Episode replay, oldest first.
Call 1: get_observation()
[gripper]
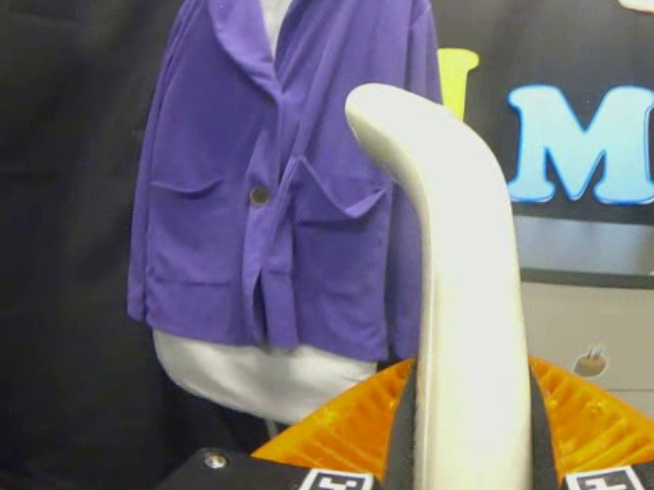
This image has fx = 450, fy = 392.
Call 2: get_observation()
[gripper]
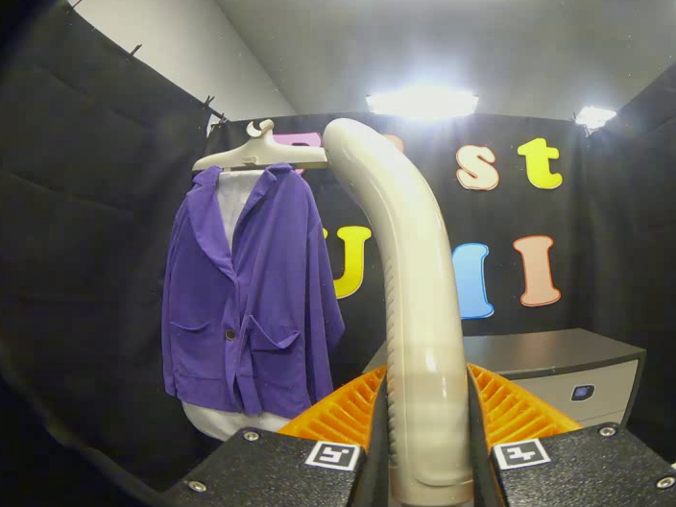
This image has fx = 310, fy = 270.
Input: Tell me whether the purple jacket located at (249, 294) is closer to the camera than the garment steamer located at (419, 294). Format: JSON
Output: {"result": false}
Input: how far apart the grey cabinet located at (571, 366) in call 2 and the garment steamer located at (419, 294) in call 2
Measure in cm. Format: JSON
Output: {"result_cm": 49.7}
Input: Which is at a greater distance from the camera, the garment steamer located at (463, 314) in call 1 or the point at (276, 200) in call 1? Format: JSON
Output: {"result": "point at (276, 200) in call 1"}
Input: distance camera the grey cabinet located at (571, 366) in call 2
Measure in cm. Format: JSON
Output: {"result_cm": 39.8}
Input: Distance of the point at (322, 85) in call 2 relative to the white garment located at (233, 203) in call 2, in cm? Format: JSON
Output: {"result_cm": 278.2}
